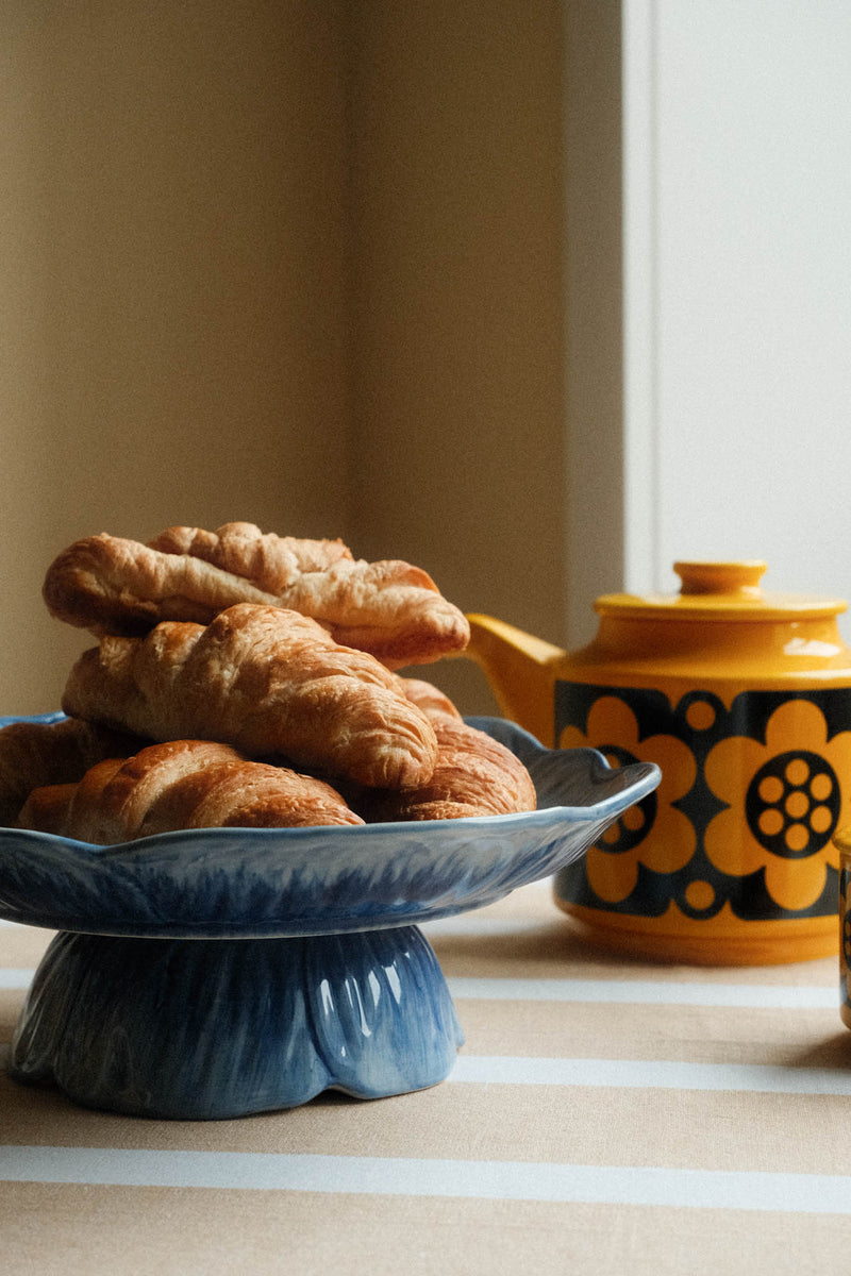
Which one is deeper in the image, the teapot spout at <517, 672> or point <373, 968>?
the teapot spout at <517, 672>

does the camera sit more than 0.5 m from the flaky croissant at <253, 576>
yes

